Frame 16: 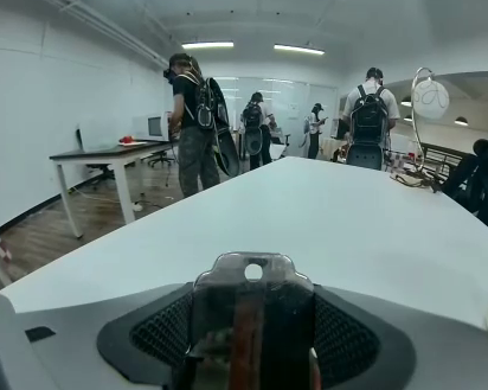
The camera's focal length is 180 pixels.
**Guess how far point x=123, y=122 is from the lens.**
I'd say 337 cm.

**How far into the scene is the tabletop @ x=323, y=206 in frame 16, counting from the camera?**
I'd estimate 28 cm.

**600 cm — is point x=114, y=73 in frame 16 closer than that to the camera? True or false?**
True.

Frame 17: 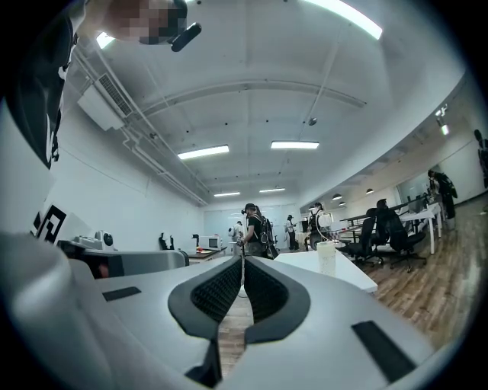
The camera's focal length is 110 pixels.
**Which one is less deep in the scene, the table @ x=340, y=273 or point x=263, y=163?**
The table @ x=340, y=273, it seems.

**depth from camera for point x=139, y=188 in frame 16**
About 255 cm from the camera.

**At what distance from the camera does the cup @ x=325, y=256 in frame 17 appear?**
About 43 cm.

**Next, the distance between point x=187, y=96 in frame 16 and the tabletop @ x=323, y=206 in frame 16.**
That's roughly 139 cm.

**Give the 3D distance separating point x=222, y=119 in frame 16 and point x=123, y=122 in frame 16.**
Somewhere around 333 cm.

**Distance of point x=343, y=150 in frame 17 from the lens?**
The depth is 268 cm.

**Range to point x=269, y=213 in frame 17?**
Around 588 cm.

